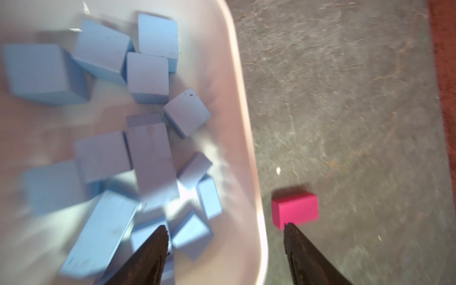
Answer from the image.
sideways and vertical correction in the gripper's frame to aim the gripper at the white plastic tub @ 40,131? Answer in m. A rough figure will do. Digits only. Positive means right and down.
-0.15, -0.04
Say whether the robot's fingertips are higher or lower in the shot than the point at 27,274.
higher
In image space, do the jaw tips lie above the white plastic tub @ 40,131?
no
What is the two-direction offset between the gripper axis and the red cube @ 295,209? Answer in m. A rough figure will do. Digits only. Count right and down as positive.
0.08, 0.07
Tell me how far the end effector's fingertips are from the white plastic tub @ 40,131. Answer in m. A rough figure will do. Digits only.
0.16
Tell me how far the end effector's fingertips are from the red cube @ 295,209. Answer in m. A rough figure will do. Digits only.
0.13
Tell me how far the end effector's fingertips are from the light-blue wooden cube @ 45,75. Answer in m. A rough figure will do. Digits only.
0.15
